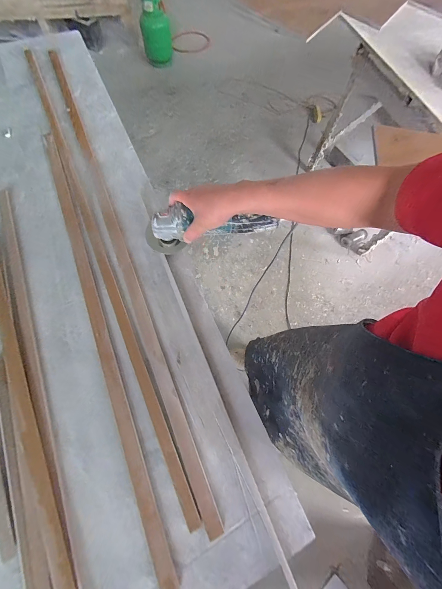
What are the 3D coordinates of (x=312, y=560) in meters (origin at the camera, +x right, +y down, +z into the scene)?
(0.424, 1.234, 1.051)

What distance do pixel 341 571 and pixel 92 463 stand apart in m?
1.452

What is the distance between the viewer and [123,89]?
6.773 ft

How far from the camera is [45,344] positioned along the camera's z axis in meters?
0.423

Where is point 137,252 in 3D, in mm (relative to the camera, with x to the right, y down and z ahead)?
(-185, -93, 501)

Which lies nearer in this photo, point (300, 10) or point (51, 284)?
point (51, 284)

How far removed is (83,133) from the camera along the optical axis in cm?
61.5

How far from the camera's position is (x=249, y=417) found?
1.364ft

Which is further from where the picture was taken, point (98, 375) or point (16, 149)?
point (16, 149)

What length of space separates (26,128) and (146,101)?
201.3 cm

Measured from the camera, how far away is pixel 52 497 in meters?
0.344

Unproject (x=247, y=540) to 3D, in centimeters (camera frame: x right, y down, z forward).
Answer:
(4.1, 38.8, 35.6)

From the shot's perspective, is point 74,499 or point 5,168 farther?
point 5,168

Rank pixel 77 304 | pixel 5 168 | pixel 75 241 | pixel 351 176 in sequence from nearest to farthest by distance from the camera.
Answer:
pixel 351 176
pixel 77 304
pixel 75 241
pixel 5 168

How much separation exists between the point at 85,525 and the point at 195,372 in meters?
0.271

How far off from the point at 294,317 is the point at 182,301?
1.078 metres

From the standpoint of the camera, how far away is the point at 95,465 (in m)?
0.372

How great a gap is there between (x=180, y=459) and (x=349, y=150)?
7.462 feet

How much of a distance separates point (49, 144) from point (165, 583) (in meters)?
0.921

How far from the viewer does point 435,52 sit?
35.08 inches

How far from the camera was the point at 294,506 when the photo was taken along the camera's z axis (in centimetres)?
37.5

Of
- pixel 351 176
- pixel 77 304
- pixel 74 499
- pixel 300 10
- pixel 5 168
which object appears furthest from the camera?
pixel 300 10

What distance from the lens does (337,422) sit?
0.979ft
